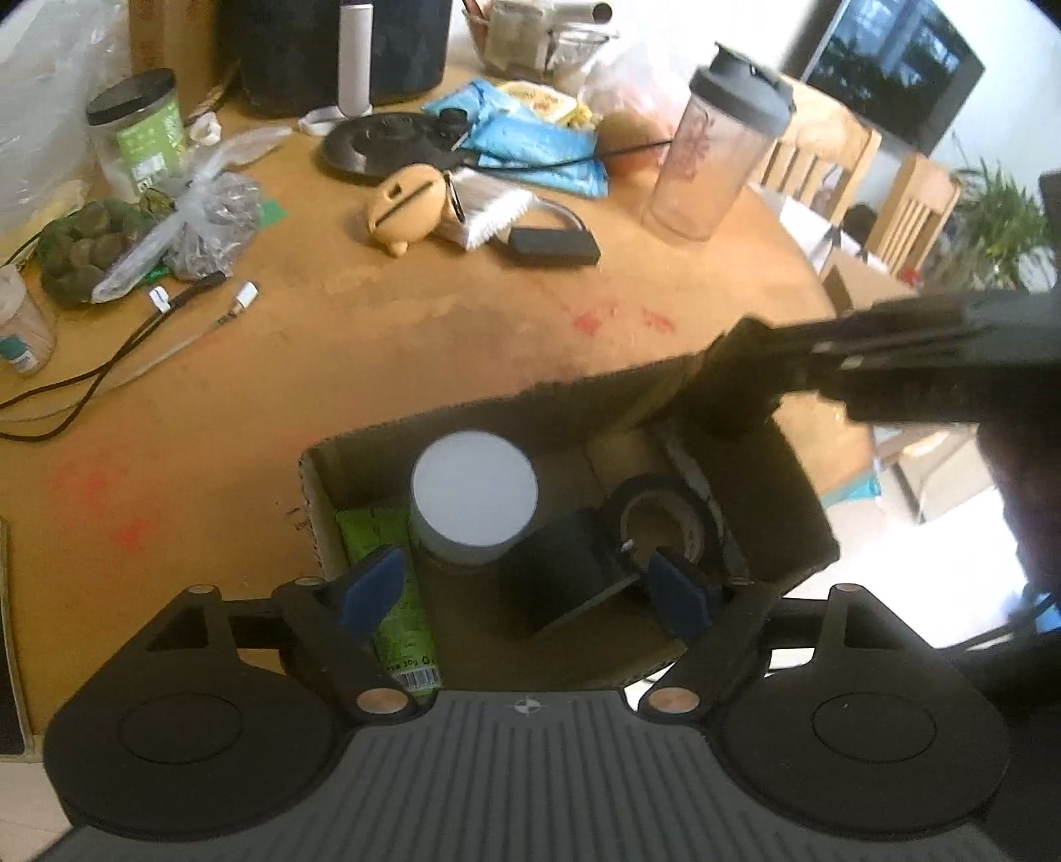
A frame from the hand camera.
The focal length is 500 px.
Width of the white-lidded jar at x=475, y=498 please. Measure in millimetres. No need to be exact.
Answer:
~50 mm.
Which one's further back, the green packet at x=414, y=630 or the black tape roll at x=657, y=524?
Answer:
The black tape roll.
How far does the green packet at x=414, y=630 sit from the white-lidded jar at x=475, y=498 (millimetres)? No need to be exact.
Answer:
~70 mm.
